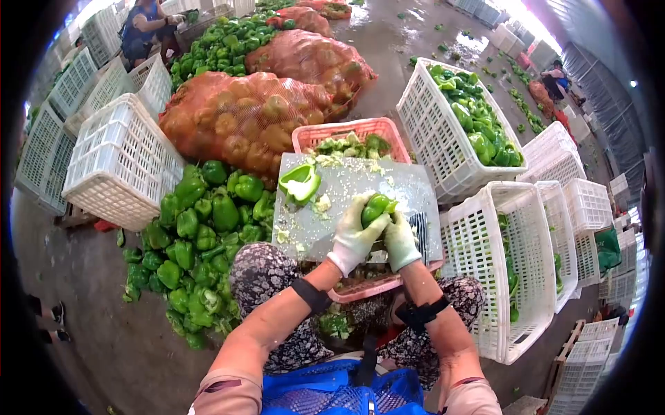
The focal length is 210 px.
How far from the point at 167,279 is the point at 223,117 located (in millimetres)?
583

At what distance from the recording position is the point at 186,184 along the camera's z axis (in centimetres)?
60.7

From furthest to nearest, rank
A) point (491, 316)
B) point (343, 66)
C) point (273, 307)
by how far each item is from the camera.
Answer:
point (343, 66)
point (491, 316)
point (273, 307)

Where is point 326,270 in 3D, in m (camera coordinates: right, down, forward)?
(-0.013, 0.114, 0.332)

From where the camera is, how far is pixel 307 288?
12.42 inches

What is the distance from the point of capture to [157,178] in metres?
0.524

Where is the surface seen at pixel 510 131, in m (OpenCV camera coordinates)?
(0.696, -0.271, 0.593)

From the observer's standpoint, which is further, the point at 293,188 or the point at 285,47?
the point at 285,47

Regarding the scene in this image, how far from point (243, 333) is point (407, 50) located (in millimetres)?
1900

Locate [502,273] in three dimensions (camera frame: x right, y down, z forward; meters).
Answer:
(0.398, 0.174, 0.367)

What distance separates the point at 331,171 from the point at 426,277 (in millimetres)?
373

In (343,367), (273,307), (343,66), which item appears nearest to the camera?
(273,307)

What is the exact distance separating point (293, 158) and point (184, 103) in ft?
1.892

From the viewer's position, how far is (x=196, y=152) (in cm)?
64.5

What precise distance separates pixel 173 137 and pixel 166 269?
19.54 inches

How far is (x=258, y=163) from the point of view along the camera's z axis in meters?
0.687

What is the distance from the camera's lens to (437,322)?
28.7 cm

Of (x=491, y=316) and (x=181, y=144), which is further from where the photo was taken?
(x=181, y=144)

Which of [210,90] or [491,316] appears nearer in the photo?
[491,316]

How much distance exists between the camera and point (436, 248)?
53.7 centimetres

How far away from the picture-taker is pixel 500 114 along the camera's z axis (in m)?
0.613

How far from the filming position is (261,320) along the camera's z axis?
27.2 cm

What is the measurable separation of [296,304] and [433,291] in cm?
22.6
